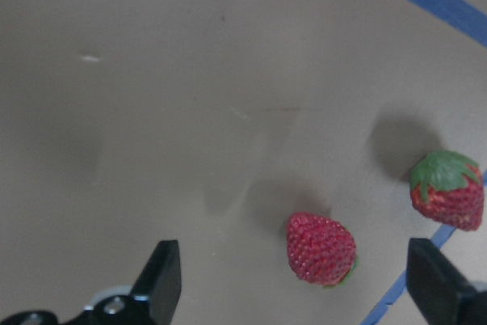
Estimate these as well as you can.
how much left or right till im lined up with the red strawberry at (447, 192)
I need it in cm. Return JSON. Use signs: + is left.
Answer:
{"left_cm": -6.5}
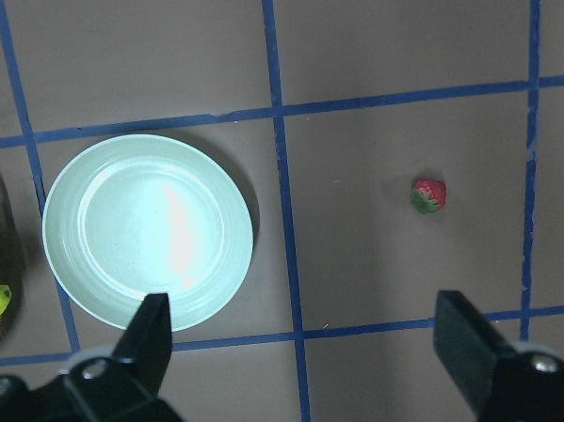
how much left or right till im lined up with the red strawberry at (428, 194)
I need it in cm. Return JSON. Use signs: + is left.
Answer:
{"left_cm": -12.9}
